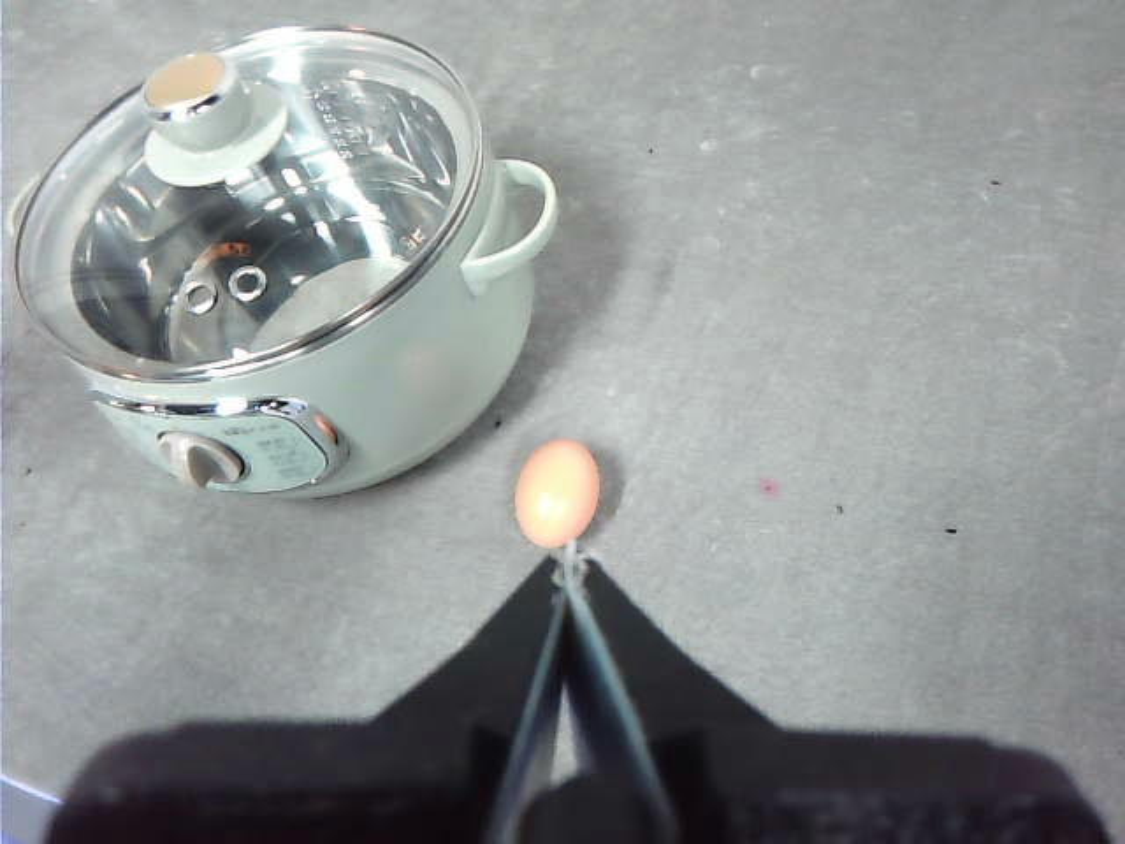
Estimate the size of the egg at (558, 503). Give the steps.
Physical size ≈ 5.6 cm
Edge pixels: (558, 440), (558, 547)
Apparent size = 547 − 440 = 107 px
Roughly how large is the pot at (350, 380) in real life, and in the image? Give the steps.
Physical size ≈ 23.4 cm
Edge pixels: (115, 427), (471, 97)
Apparent size = √((471 − 115)² + (427 − 97)²) = 485 px
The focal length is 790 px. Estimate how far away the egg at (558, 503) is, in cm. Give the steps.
Depth = focal length × physical size ÷ apparent size = 790 × 5.6 ÷ 107 = 41.3 cm
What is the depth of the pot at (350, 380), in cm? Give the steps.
Depth = focal length × physical size ÷ apparent size = 790 × 23.4 ÷ 485 = 38.1 cm
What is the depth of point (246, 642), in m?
0.415
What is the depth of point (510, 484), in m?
0.443
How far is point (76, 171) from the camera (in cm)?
41.3
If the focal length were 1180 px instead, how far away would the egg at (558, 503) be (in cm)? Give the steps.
Depth = focal length × physical size ÷ apparent size = 1180 × 5.6 ÷ 107 = 61.8 cm
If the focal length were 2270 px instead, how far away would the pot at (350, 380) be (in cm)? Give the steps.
Depth = focal length × physical size ÷ apparent size = 2270 × 23.4 ÷ 485 = 109.5 cm
